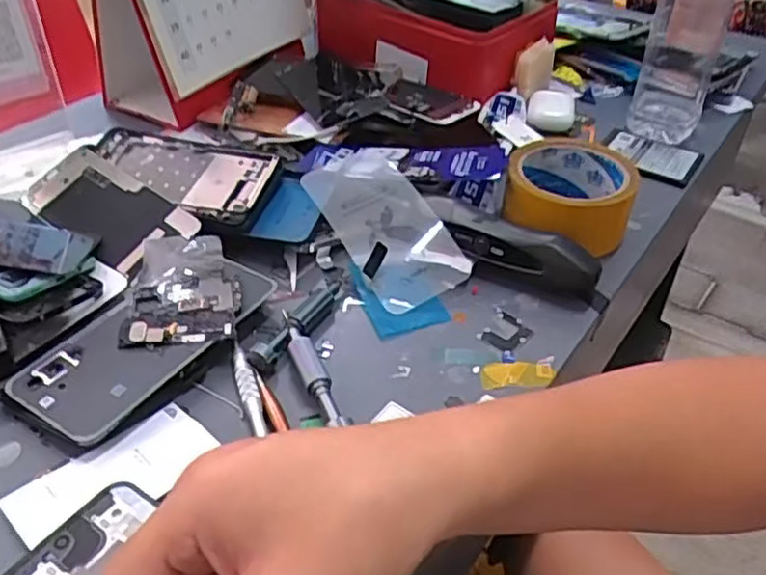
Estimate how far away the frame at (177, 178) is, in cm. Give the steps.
Opposite edges: (93, 152), (278, 185)
Physical size ≈ 14.7 cm
Size in pixels = sqrt((278 - 93)^2 + (185 - 152)^2) = 188 px
Focal length ≈ 700 px
Depth = focal length * physical size / size in pixels = 700 * 14.7 / 188 = 54.7 cm
